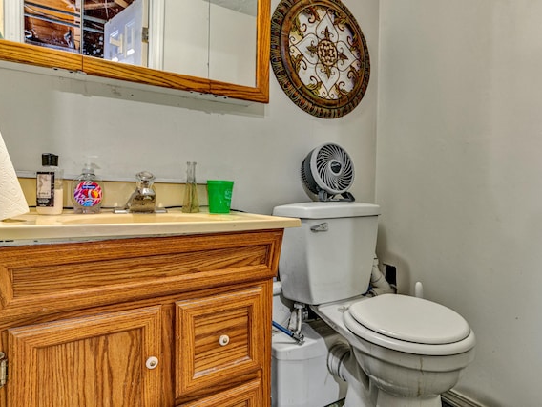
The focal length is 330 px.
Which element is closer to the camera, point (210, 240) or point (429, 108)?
point (210, 240)

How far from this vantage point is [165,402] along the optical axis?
2.42 feet

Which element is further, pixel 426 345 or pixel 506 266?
pixel 506 266

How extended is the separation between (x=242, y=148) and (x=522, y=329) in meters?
1.24

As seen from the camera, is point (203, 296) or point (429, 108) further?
point (429, 108)

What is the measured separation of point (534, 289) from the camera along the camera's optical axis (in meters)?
1.15

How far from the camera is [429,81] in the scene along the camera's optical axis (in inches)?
58.8

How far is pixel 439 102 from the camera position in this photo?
1.45 meters

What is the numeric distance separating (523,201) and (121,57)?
147 cm

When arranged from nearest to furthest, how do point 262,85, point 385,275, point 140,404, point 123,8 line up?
point 140,404 → point 123,8 → point 262,85 → point 385,275

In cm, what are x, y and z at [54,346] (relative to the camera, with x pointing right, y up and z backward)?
(-40, -27, -63)

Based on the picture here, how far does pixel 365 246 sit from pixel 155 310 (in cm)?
90

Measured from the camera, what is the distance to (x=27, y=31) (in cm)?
97

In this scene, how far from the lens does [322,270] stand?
48.9 inches

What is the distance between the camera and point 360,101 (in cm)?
168

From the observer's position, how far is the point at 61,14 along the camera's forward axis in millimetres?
1018

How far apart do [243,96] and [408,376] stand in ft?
3.55

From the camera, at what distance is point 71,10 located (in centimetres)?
104

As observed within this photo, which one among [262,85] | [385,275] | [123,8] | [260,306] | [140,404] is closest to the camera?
[140,404]

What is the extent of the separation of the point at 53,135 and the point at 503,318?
5.53 ft

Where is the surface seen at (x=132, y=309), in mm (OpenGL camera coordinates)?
(-290, -221, -700)

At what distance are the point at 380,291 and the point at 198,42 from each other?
129 centimetres

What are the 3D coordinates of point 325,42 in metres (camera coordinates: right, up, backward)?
(0.26, 0.76, -1.56)
